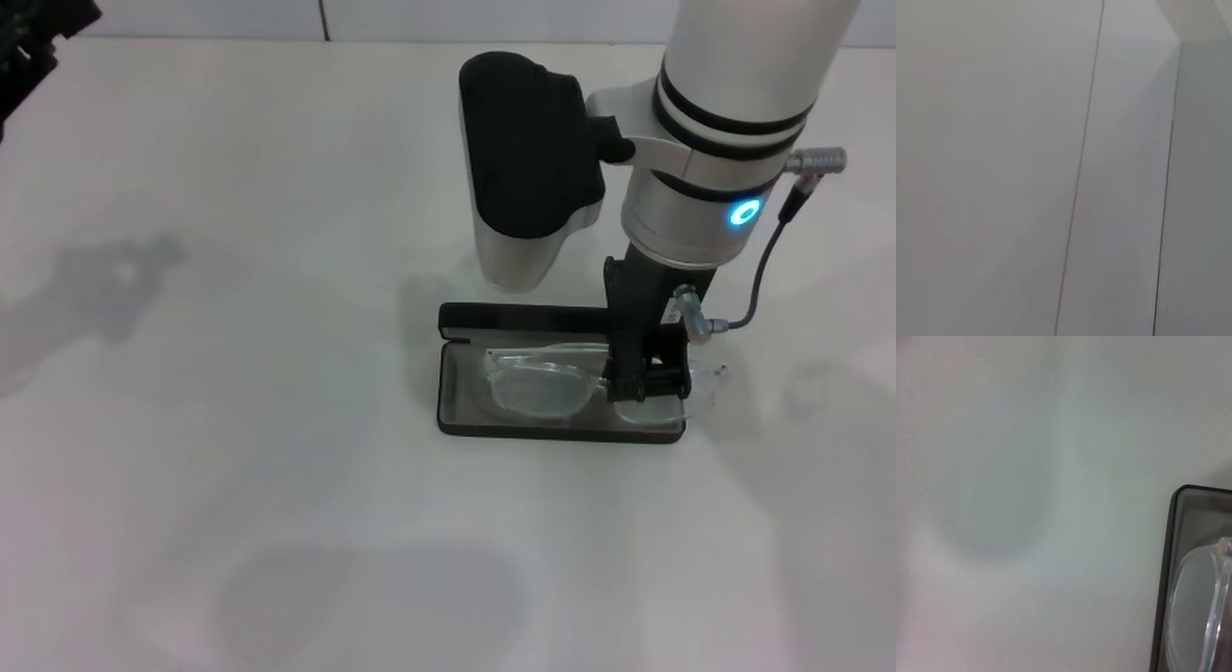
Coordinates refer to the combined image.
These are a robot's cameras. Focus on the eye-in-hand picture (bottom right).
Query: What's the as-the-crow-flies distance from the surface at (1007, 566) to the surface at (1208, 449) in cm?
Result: approx. 15.6 centimetres
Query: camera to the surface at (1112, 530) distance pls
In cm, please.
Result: approx. 28.8 centimetres
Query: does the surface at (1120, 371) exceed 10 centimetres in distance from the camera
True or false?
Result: true
